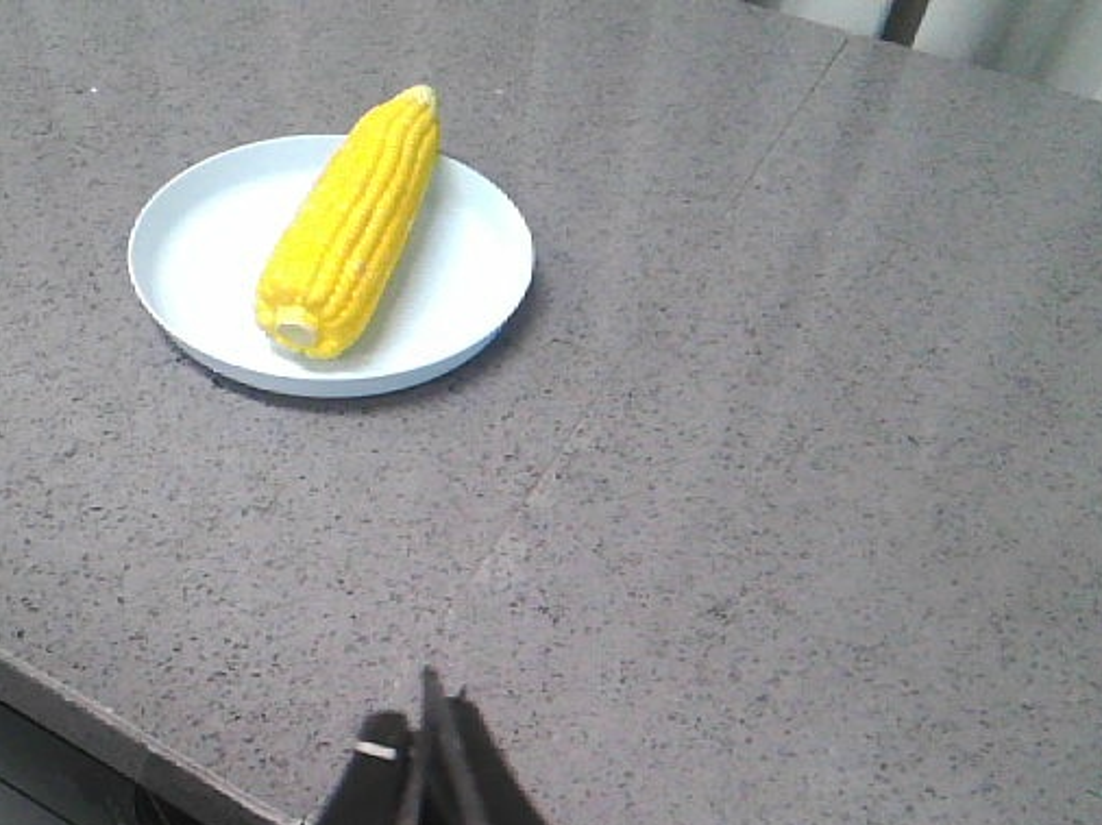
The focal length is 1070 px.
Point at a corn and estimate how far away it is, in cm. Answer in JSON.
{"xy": [349, 194], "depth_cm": 46.5}
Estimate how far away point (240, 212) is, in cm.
53.1
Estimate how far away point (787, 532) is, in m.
0.415
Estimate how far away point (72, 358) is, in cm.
46.4
